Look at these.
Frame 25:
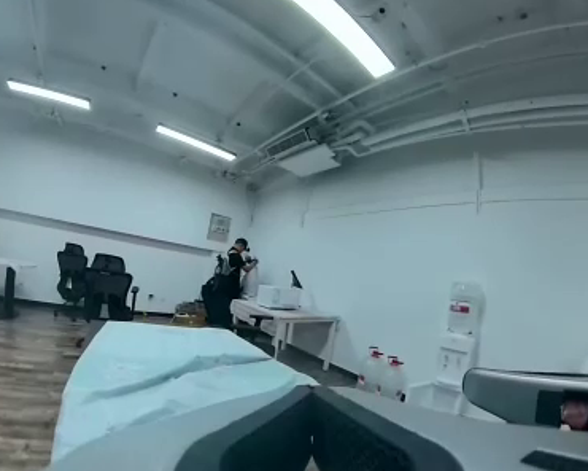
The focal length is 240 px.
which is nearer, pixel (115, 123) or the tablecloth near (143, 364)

tablecloth near (143, 364)

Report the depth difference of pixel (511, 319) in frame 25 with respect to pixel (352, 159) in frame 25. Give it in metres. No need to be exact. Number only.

-2.0

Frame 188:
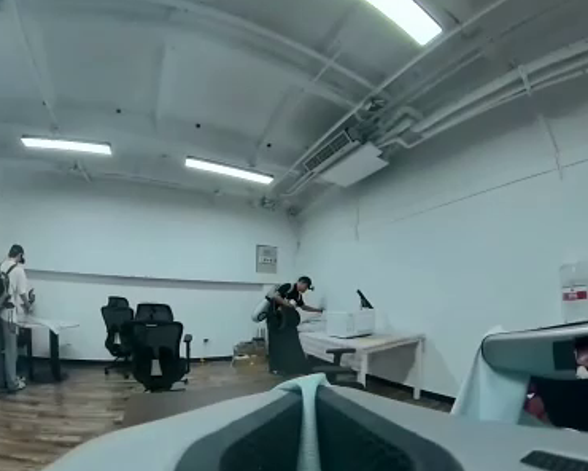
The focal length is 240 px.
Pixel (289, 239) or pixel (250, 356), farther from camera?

pixel (289, 239)

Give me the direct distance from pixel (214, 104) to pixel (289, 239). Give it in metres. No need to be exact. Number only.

2.9

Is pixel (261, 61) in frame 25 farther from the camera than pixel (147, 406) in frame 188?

yes

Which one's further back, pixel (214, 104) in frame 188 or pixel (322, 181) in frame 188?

pixel (322, 181) in frame 188

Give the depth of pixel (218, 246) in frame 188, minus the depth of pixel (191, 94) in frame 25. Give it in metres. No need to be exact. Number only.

1.2

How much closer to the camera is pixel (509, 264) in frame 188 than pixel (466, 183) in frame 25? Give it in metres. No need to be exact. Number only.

0.5

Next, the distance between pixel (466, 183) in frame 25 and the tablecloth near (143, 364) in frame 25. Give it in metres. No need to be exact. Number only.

2.9

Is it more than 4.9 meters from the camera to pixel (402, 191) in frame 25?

no

